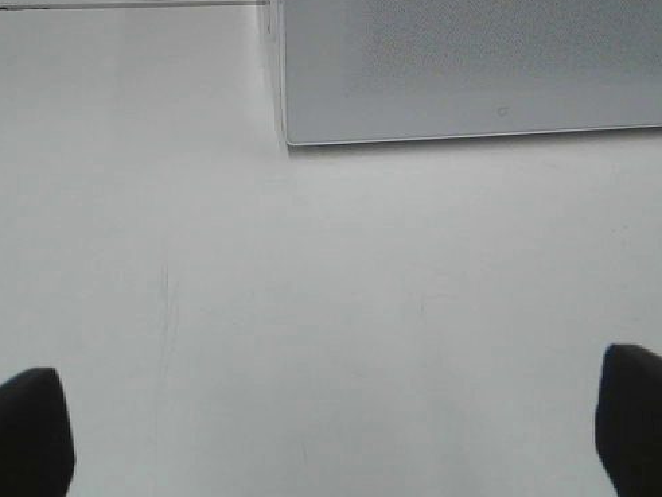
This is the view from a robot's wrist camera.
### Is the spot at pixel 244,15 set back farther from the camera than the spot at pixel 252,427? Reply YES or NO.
YES

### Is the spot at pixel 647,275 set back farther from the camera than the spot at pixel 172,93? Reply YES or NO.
NO

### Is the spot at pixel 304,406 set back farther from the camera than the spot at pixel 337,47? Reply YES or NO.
NO

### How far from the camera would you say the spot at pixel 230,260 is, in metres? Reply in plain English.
About 0.475 m.

